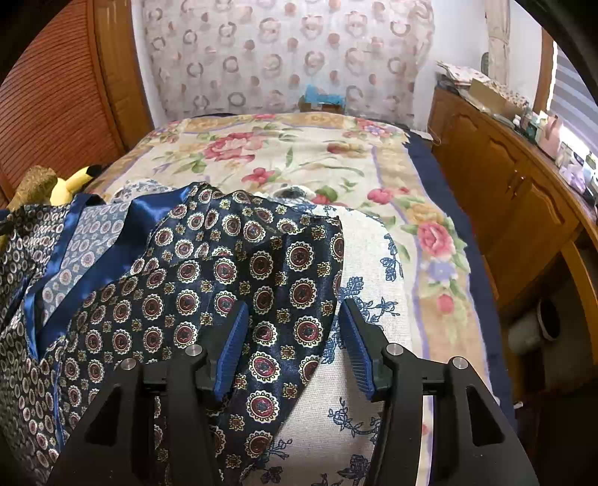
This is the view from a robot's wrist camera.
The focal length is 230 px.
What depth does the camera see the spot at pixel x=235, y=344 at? 8.6 cm.
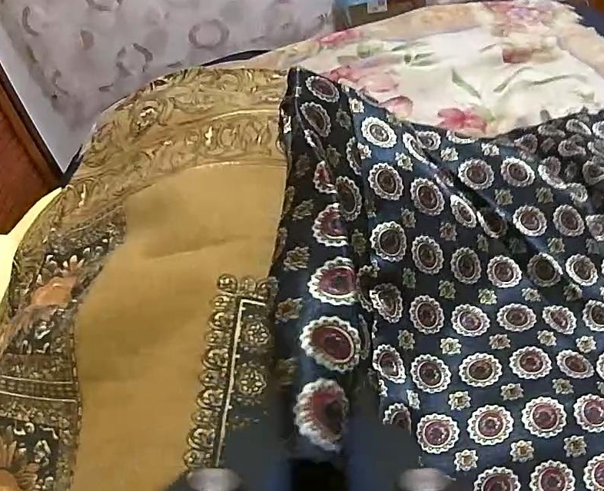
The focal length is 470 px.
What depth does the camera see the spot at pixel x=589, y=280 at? 16.5 cm.
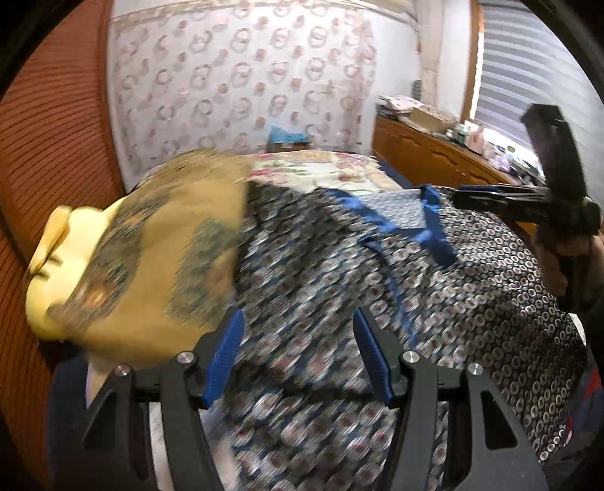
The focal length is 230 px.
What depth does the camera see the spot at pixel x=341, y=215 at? 29.2 cm.
